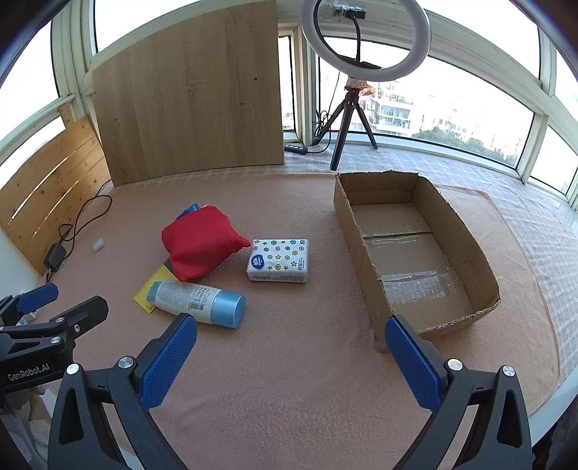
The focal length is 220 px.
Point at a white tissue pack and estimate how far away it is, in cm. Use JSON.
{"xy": [280, 260], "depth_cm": 27.7}
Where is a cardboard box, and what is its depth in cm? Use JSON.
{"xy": [420, 266], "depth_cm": 28.3}
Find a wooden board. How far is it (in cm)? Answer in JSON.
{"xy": [191, 98], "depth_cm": 38.8}
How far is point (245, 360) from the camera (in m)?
0.224
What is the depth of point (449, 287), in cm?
25.4
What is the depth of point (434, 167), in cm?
48.9
